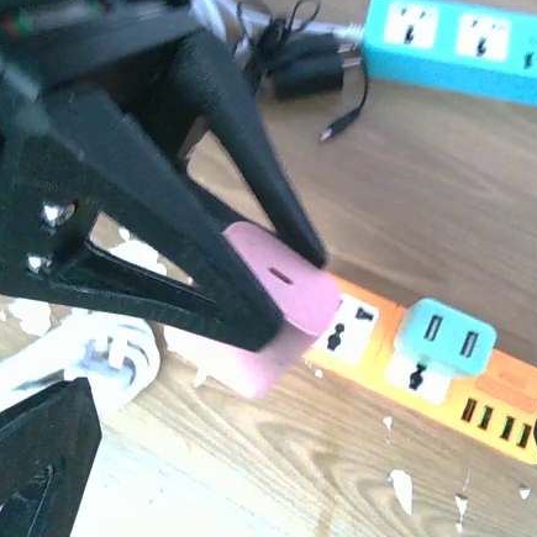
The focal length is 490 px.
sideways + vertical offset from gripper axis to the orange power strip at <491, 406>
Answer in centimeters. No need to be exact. 9 centimeters to the right / 12 centimeters down
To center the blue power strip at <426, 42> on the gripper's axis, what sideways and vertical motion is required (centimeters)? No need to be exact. 7 centimeters to the right / 5 centimeters up
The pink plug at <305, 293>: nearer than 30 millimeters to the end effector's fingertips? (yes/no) no
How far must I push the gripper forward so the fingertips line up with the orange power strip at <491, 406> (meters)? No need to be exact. 0.12 meters
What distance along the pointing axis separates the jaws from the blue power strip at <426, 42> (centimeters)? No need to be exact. 28 centimeters
